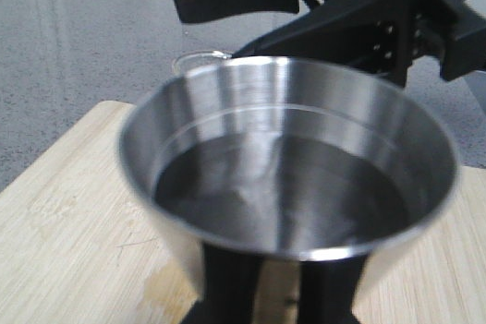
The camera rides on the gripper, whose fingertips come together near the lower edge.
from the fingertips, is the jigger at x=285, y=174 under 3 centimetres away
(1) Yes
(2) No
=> (2)
